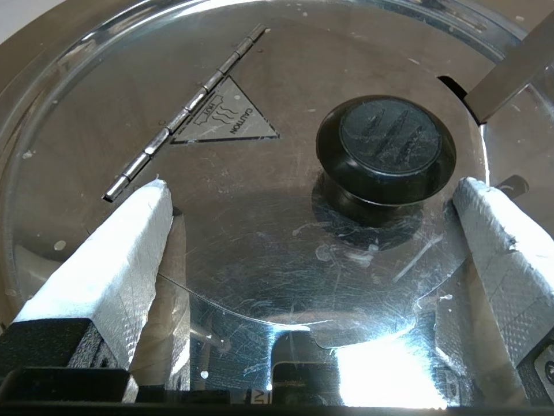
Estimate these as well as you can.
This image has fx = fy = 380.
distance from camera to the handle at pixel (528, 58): 0.138 m
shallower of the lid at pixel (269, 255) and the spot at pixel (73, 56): the lid at pixel (269, 255)
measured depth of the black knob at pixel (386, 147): 0.115 m
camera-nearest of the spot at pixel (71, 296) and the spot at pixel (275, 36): the spot at pixel (71, 296)
